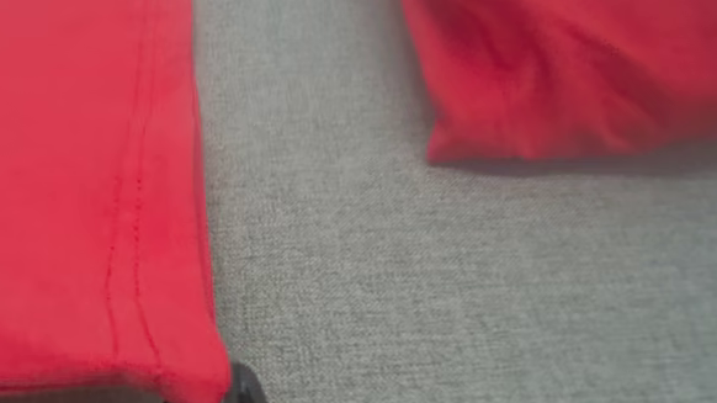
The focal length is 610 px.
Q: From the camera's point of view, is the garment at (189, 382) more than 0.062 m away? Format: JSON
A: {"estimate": true}
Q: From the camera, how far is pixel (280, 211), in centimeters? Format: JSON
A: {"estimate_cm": 15.8}
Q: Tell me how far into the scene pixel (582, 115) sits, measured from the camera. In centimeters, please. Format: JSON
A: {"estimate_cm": 16.4}
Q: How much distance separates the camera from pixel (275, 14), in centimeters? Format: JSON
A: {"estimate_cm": 23.0}
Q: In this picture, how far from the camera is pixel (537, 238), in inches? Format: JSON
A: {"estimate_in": 6.3}
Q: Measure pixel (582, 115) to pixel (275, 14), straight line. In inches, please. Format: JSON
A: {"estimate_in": 4.5}
